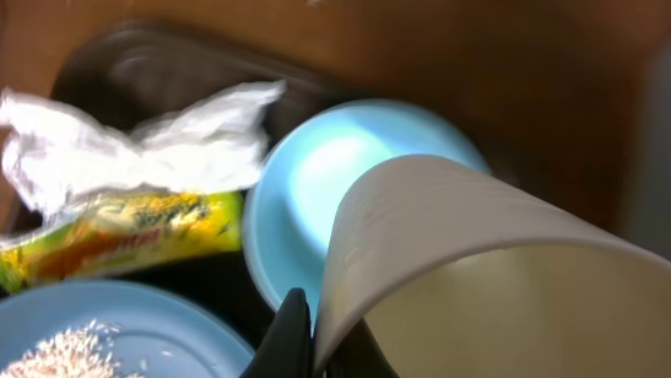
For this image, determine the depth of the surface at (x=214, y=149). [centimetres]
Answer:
Approximately 20 cm
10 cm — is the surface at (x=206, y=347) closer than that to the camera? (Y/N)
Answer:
N
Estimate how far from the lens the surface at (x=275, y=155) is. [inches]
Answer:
Approximately 8 in
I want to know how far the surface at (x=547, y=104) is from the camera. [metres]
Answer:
Approximately 0.26 m
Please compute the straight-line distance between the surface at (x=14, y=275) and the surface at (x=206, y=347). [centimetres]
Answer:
Approximately 11 cm
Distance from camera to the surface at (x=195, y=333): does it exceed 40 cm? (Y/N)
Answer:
N
